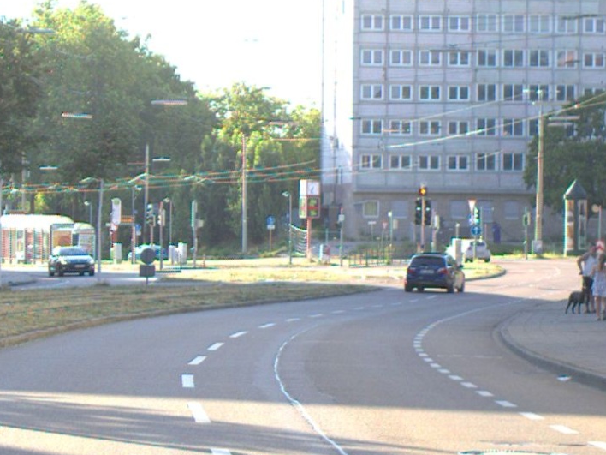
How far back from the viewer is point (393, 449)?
19.7m

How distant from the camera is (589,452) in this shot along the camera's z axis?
19966mm

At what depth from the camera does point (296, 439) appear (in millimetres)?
20650

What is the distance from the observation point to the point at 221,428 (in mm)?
21668
